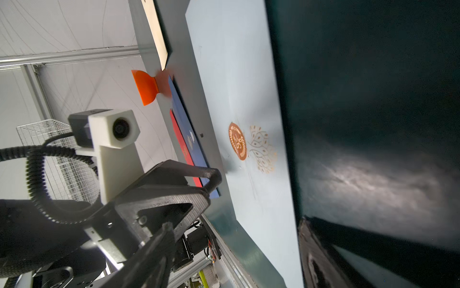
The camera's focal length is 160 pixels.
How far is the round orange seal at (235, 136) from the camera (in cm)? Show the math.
True size ≈ 3.1 cm
Edge pixels: (231, 123), (244, 159)
Size in pixels = √((244 - 231)² + (159 - 123)²) = 38 px
Depth = focal length × true size / size in pixels = 160 × 3.1 / 38 = 13.1 cm
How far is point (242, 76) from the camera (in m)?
0.10
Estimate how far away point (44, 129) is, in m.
0.58
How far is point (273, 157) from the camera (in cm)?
10.1
